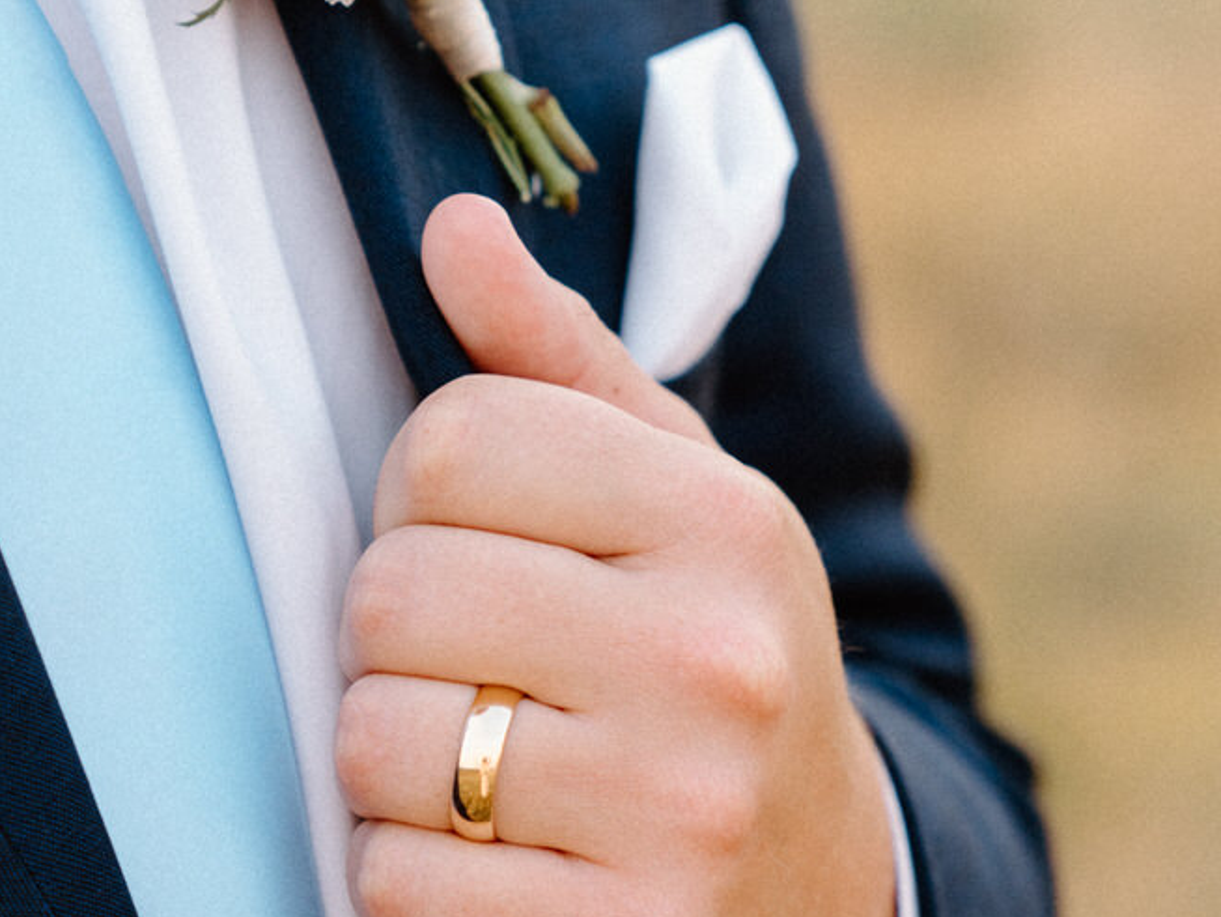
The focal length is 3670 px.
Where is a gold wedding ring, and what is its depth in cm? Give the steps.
Position in the image: (480, 761)
Endpoints: (463, 839), (497, 684)
Size in the image = sqrt((497 - 463)^2 + (839 - 684)^2) = 159 px
Physical size ≈ 2.0 cm
Depth = focal length * physical size / size in the image = 3670 * 2.0 / 159 = 46.2 cm
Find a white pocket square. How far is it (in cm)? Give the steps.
Position in the image: (702, 197)
Endpoints: (669, 381), (732, 25)
Size in the image = sqrt((732 - 669)^2 + (381 - 25)^2) = 362 px
Physical size ≈ 5.2 cm
Depth = focal length * physical size / size in the image = 3670 * 5.2 / 362 = 52.7 cm
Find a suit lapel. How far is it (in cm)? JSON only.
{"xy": [368, 122], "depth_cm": 49.7}
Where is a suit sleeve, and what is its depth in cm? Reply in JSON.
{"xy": [913, 716], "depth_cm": 59.6}
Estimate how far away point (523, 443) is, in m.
0.471
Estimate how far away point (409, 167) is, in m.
0.501
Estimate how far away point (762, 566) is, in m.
0.486
